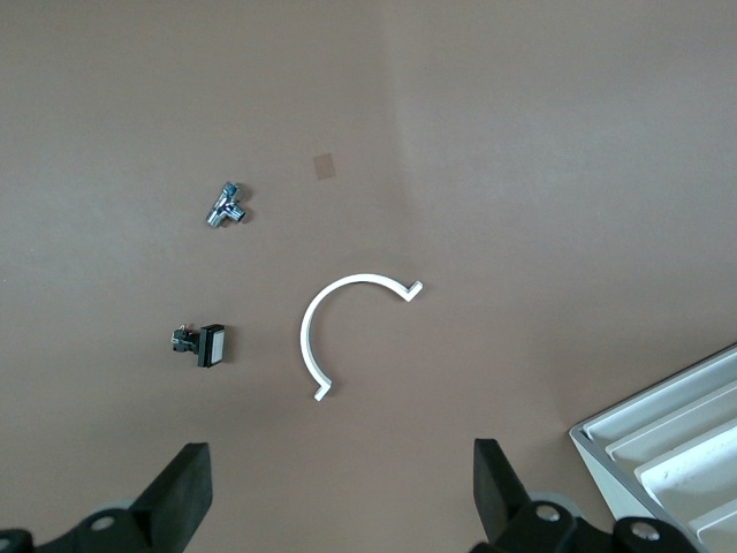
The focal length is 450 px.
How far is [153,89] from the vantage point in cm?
55.4

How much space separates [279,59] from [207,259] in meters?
0.266

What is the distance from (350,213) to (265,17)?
0.860ft

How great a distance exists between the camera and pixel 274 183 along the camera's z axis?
56.3 cm

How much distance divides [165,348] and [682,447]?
0.609 meters

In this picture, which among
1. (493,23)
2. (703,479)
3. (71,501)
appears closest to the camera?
(703,479)

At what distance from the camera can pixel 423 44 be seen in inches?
21.58

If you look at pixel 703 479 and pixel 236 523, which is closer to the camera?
pixel 703 479

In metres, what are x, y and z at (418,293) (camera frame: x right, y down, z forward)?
(0.060, 0.015, 0.574)

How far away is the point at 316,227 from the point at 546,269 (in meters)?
0.299

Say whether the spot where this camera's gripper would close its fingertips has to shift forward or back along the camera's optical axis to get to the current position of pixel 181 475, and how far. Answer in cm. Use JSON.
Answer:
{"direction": "back", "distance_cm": 3.6}

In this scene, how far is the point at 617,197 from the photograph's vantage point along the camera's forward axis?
56.2 centimetres

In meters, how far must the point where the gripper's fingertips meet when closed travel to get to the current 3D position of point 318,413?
0.443

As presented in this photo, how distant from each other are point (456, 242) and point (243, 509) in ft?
1.502

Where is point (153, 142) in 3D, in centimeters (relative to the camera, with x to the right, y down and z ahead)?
(-27.6, -17.6, 56.0)

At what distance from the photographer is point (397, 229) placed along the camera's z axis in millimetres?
567

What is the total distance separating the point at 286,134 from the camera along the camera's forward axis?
55.8 cm

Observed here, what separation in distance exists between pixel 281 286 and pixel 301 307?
37 mm

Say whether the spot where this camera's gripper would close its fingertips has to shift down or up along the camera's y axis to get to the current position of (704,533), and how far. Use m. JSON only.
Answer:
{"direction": "down", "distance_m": 0.152}

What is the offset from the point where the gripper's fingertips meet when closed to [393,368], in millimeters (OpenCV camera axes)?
(38, 51, 419)

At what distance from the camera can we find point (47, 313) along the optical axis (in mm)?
579

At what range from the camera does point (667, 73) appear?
54.9 cm

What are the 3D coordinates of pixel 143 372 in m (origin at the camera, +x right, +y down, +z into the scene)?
(-0.302, 0.120, 0.585)

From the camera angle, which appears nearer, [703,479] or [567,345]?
[703,479]

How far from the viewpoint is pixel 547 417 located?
588 millimetres

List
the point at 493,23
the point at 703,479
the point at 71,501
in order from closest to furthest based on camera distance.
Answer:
the point at 703,479 < the point at 493,23 < the point at 71,501

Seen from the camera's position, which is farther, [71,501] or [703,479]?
[71,501]
